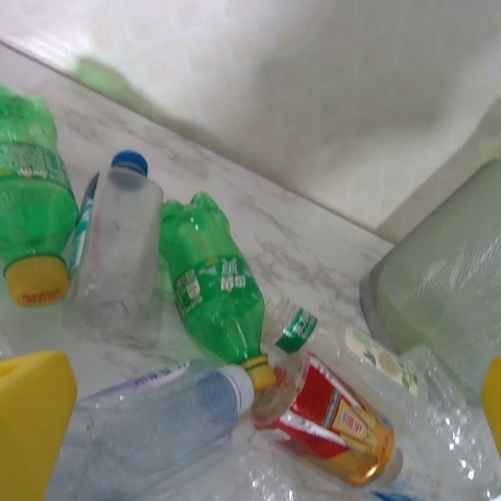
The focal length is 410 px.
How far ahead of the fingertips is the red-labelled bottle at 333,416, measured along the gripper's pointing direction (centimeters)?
About 11.4 cm
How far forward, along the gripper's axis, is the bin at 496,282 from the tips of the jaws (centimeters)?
About 24.9 cm
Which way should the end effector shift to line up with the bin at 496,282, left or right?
Right
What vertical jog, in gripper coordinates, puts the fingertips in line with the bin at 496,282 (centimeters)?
14.1 cm down
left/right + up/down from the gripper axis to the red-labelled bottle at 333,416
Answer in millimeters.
37 mm right and 160 mm down
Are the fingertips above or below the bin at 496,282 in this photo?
Below
